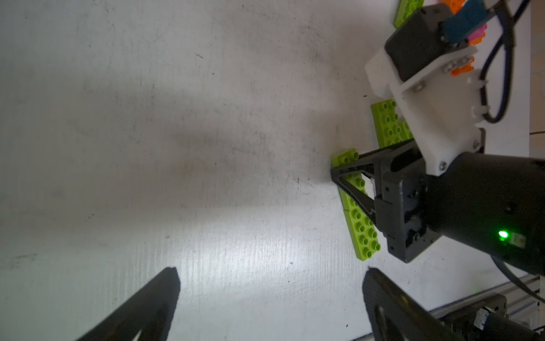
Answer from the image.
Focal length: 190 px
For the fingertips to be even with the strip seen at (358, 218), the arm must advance 114 millimetres.
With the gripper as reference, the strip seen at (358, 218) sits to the right.
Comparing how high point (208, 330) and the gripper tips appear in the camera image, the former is lower.
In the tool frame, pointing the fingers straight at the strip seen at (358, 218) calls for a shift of 104 millimetres right and 62 millimetres down.
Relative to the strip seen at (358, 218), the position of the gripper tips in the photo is lower.
